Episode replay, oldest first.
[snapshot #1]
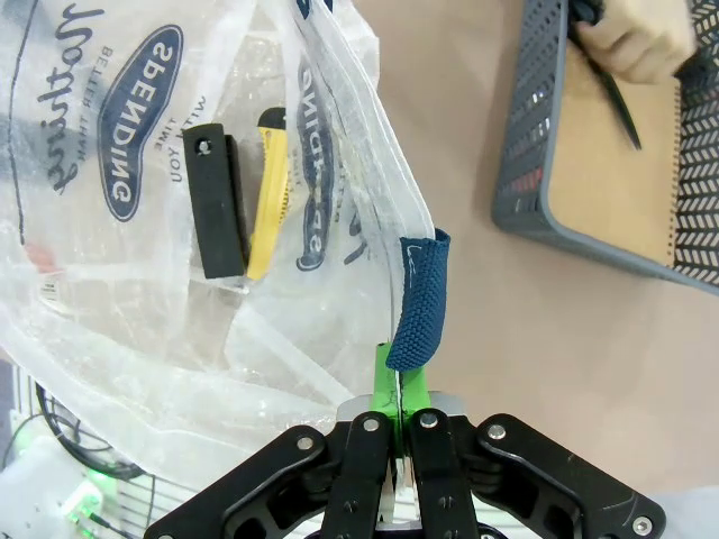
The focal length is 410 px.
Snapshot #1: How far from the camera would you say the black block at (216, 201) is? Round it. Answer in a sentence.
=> I'd estimate 28 centimetres.
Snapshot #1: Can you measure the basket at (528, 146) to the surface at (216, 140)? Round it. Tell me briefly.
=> Roughly 22 centimetres.
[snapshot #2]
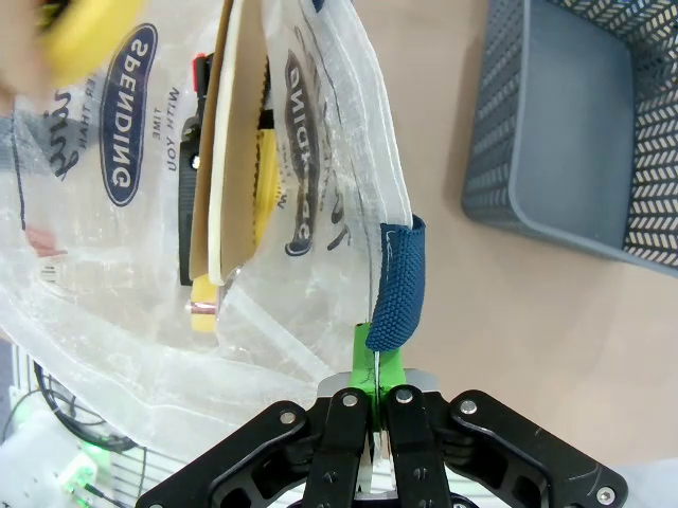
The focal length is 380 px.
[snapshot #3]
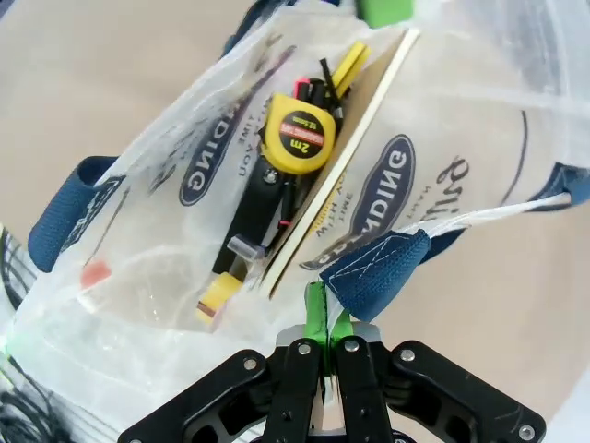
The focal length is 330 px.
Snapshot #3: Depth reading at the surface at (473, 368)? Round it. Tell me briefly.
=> Roughly 42 centimetres from the viewpoint.
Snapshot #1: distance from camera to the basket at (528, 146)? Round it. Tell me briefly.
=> 26 centimetres from the camera.
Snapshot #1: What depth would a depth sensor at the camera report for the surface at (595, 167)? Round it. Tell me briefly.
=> Roughly 35 centimetres.
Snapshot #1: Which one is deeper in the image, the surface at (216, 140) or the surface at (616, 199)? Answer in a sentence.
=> The surface at (616, 199) is the farther one.
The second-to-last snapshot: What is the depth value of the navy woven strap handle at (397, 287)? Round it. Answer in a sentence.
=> Its depth is about 12 centimetres.
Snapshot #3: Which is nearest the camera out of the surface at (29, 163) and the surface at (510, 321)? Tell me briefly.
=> Should be the surface at (29, 163).
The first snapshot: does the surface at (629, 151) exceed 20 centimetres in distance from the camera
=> Yes.
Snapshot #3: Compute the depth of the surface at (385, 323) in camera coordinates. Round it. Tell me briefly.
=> 38 centimetres, roughly.
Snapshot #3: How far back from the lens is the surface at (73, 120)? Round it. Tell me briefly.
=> Approximately 31 centimetres.
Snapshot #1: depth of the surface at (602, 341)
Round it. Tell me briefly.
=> 36 centimetres from the camera.
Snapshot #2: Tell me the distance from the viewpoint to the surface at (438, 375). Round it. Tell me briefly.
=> 36 centimetres, roughly.
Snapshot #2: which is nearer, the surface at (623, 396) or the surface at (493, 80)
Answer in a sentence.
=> The surface at (493, 80) is the nearer one.
